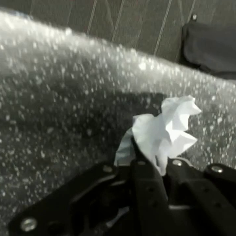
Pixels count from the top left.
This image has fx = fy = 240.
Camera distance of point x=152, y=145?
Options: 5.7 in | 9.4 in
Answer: 5.7 in
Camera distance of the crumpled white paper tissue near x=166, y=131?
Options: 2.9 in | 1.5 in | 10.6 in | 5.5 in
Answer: 5.5 in
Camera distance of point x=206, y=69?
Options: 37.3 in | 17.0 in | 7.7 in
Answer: 37.3 in
